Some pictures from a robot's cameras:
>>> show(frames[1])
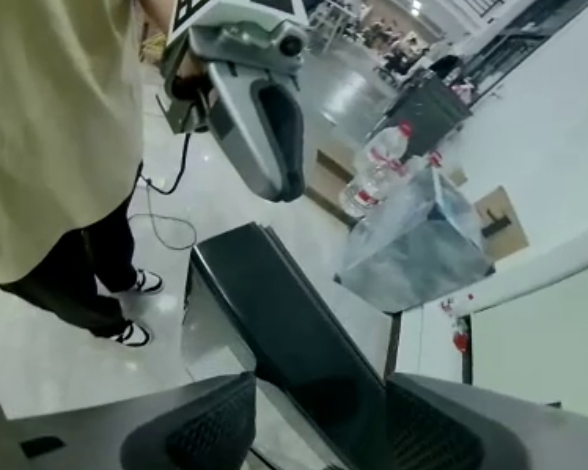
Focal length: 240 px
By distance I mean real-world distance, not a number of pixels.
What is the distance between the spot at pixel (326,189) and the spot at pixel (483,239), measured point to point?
About 3.8 feet, straight-line.

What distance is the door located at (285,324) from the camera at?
Estimated at 0.3 feet.

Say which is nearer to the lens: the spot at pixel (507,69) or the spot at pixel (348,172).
It looks like the spot at pixel (348,172) is nearer.

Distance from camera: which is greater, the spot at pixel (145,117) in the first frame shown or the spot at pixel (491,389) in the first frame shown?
The spot at pixel (145,117) in the first frame shown is the more distant one.

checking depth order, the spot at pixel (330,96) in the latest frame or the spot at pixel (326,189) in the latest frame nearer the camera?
Should be the spot at pixel (326,189) in the latest frame.

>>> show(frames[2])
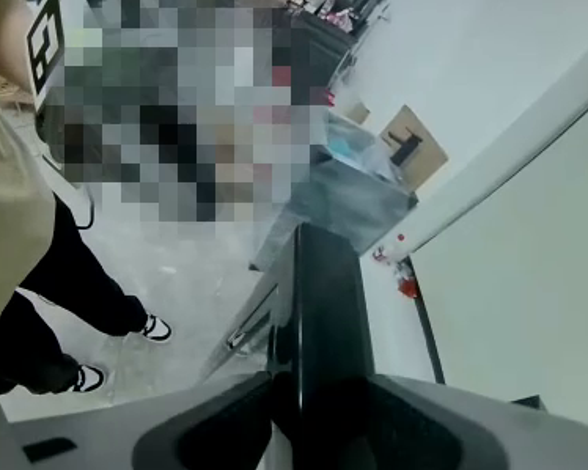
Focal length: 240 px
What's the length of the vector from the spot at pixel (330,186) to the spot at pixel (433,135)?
Looks like 2.0 feet.

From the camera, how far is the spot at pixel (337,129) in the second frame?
3.9 feet, roughly.

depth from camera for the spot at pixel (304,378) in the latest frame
Roughly 0.3 feet from the viewpoint.

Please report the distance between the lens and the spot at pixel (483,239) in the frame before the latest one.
Maybe 3.6 feet.

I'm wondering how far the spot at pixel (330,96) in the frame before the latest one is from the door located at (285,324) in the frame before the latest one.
Approximately 10.1 feet.

